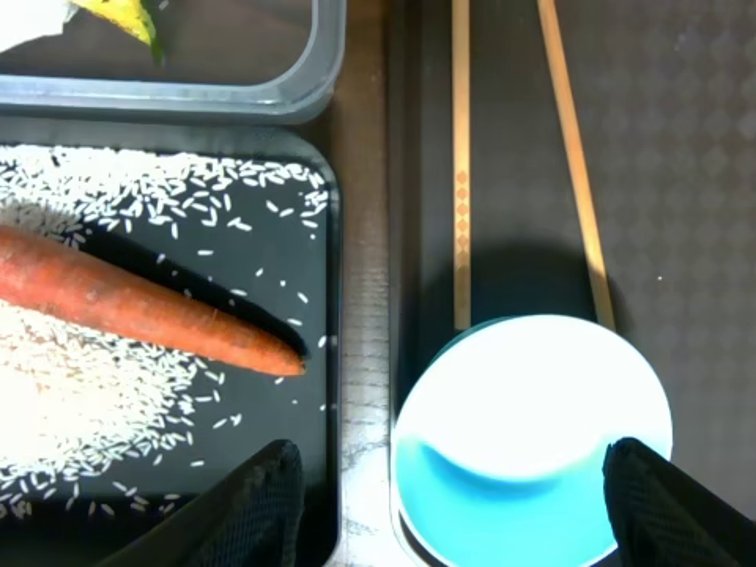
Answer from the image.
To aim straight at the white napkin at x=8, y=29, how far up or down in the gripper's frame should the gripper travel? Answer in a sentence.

Go 0.075 m up.

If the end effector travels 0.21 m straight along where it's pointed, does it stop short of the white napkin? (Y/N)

N

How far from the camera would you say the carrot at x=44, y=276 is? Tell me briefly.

0.191 m from the camera.

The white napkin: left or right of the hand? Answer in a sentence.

I'd say left.

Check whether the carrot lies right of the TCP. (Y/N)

N

